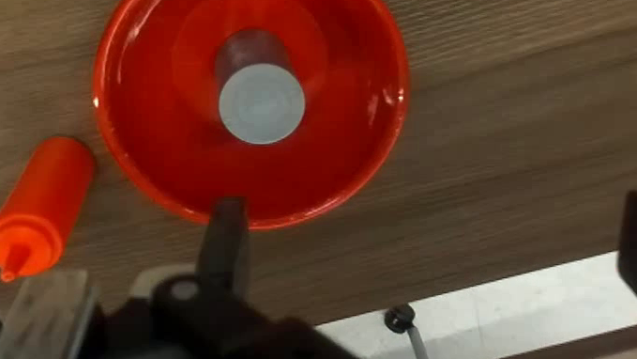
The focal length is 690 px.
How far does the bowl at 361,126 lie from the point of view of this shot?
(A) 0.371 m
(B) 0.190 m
(A)

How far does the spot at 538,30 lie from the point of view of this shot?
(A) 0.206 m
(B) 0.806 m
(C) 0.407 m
(C)

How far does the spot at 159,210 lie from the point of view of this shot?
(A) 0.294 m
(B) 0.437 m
(B)

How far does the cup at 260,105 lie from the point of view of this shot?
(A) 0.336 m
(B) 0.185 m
(A)

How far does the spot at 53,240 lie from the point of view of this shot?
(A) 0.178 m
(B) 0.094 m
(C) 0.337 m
(C)

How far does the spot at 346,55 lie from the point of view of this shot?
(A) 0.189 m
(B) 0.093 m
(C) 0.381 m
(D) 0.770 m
(C)

